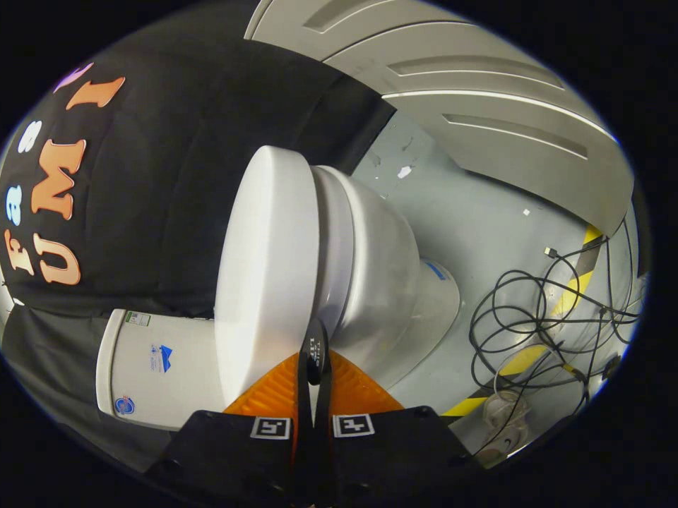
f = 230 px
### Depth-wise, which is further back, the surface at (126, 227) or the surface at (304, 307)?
The surface at (126, 227)

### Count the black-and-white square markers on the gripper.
Two

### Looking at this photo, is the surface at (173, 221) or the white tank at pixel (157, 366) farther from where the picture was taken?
The surface at (173, 221)

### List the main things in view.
Toilet, gripper, black cloth, letters, cables, grey panels, striped tape, floor

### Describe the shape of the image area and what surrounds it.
The view is a rounded fisheye image with black corners around it.

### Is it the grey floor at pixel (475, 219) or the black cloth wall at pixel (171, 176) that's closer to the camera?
The grey floor

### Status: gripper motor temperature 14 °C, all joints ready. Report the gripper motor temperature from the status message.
14 °C

